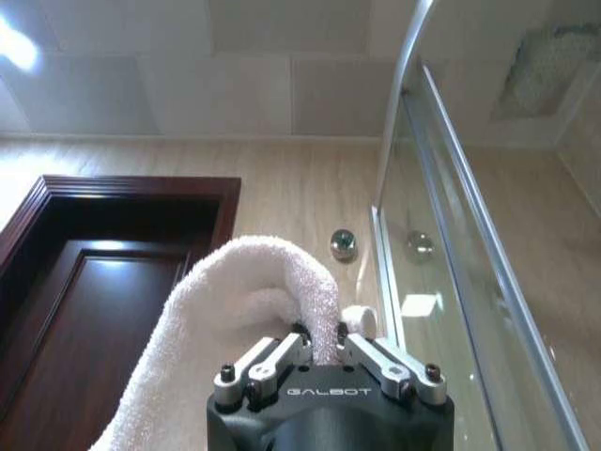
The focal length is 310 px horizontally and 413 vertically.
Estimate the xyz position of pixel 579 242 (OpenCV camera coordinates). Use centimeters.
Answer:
(93.9, 3.3, 102.3)

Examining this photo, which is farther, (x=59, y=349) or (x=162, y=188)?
(x=162, y=188)

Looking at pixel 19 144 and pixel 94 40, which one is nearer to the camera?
pixel 94 40

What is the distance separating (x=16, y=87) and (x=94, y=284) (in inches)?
31.25

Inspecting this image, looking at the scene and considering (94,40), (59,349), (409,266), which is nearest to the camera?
(409,266)

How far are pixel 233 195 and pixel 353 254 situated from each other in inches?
20.10

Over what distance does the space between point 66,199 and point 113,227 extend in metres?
0.188

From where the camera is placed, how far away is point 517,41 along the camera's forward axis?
1.081m

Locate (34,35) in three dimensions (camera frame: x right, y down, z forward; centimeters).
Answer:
(-106.2, -57.8, 120.8)

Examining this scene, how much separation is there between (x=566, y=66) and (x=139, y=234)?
166.6cm

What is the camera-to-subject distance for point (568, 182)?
117.6 centimetres

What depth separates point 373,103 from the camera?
1324mm

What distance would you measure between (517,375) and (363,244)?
75.8 cm

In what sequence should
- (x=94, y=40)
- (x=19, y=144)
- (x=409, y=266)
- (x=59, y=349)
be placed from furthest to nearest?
(x=19, y=144)
(x=94, y=40)
(x=59, y=349)
(x=409, y=266)

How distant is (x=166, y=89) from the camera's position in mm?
1314

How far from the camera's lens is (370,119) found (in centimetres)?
136.7

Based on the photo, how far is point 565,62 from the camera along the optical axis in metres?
1.035

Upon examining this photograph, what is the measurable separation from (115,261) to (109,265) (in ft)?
0.081

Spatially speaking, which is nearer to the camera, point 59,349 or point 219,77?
point 59,349

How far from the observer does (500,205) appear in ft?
3.748

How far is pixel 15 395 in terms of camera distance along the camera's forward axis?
93.7 centimetres

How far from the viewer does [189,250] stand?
1251 mm

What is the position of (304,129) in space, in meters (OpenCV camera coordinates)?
(0.010, -0.348, 1.406)
